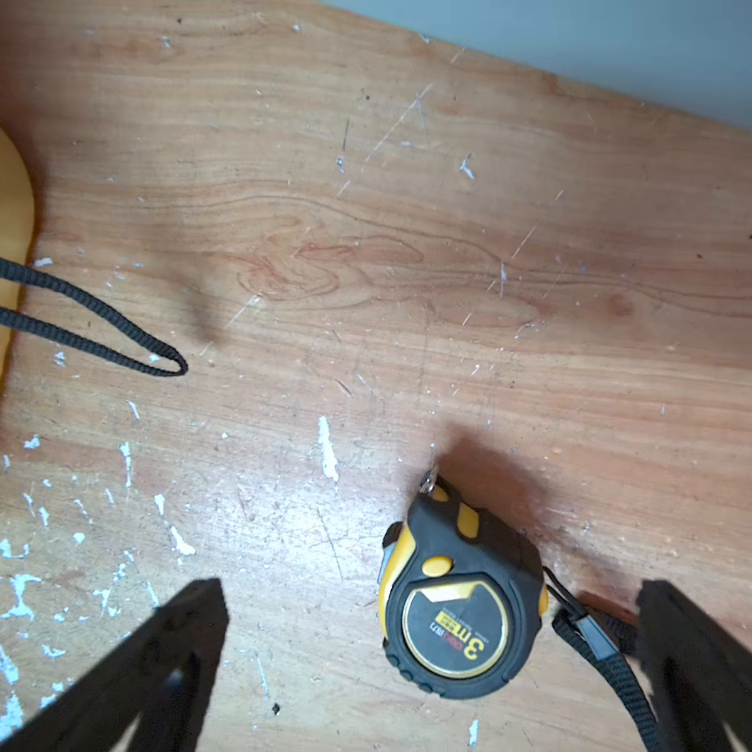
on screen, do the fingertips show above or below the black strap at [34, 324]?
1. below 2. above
1.
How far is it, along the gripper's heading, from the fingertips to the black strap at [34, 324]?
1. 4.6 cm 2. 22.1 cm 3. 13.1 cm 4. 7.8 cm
4.
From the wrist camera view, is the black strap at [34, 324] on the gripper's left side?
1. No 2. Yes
2.
